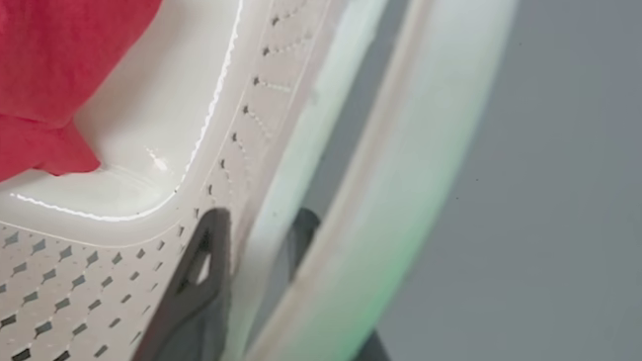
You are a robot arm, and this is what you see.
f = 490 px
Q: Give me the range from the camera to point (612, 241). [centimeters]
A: 43.9 centimeters
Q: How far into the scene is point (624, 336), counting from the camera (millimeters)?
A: 442 millimeters
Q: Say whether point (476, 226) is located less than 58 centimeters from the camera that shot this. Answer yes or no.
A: yes
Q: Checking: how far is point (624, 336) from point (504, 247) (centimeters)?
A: 13.1 centimeters
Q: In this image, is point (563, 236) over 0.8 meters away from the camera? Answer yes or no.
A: no
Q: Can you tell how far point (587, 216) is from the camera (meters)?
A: 0.435 meters
